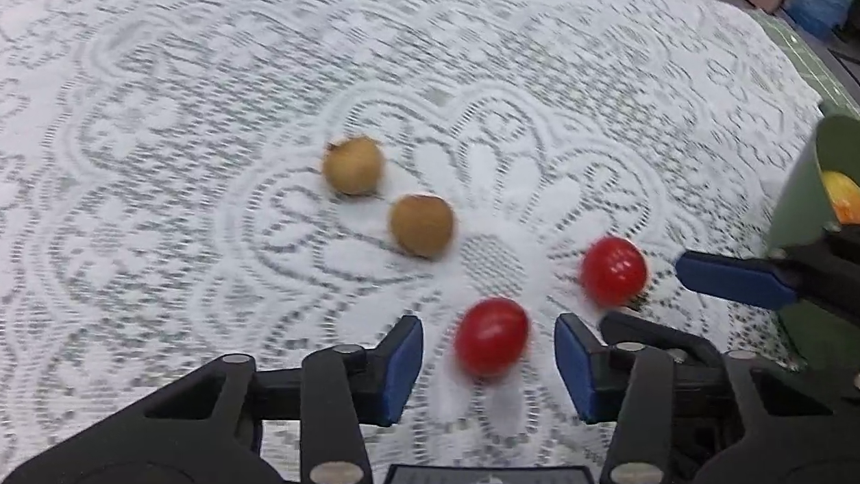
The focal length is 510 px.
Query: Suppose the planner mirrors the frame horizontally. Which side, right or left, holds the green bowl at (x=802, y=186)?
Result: Left
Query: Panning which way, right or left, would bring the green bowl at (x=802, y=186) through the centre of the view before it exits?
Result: Right
